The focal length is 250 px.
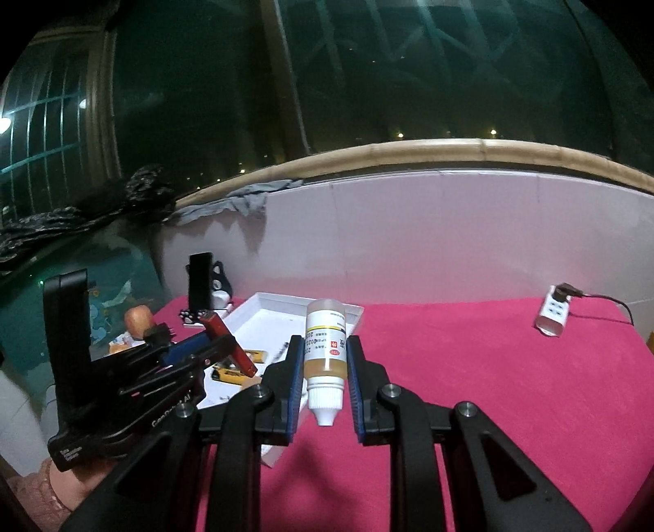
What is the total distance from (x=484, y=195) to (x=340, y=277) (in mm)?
319

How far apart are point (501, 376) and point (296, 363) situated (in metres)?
0.324

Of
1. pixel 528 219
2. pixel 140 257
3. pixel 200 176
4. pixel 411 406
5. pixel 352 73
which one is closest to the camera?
pixel 411 406

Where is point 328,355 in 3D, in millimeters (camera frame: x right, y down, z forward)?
(2, 34, 105)

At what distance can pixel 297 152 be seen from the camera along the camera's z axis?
523 mm

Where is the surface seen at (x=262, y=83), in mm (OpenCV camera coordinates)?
(-154, -475, 475)

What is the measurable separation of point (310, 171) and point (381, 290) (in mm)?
272

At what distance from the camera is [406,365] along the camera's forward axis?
33.9 centimetres

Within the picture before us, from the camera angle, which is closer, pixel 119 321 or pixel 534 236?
pixel 534 236

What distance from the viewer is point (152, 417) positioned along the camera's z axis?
0.314 ft

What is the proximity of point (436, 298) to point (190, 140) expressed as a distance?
81.9cm

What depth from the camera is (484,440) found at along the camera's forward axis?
0.050 metres

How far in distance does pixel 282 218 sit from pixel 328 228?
0.313ft

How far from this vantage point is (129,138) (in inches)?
27.32

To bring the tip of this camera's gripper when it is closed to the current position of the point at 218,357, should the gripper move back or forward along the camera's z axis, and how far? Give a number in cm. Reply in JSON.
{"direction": "forward", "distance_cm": 5.1}

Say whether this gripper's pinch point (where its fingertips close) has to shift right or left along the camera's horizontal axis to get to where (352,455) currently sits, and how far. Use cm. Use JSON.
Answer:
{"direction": "right", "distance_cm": 2.9}

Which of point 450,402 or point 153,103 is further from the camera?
point 153,103

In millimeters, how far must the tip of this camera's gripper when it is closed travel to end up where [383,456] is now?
196

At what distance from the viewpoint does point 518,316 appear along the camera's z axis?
0.354 m

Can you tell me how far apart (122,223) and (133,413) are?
2.106 feet

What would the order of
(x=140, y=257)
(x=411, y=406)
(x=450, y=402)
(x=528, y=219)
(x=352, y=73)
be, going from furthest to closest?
(x=140, y=257) → (x=352, y=73) → (x=528, y=219) → (x=450, y=402) → (x=411, y=406)

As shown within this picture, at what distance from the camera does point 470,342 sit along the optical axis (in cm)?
34.1

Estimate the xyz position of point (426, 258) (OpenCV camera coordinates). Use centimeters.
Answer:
(18.5, -3.2, 43.3)

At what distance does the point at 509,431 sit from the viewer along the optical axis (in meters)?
0.189

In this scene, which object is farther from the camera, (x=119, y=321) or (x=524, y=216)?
(x=119, y=321)

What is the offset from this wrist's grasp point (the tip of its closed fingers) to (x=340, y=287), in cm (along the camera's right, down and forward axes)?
(3.1, -1.2, 38.7)

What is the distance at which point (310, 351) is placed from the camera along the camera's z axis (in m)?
0.108
